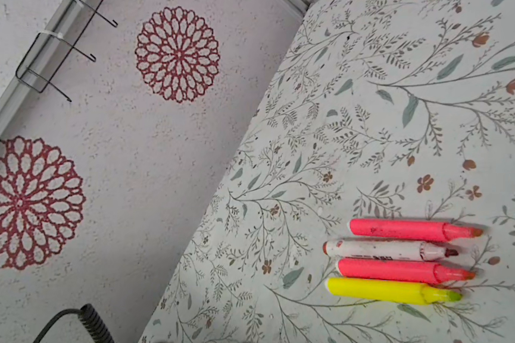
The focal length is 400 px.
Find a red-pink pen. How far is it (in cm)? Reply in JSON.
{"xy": [362, 227], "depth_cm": 38.0}
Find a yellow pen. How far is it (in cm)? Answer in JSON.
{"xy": [395, 291], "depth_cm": 32.2}
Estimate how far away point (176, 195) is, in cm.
77.2
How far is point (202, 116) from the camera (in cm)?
78.7
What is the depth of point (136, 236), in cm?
74.4
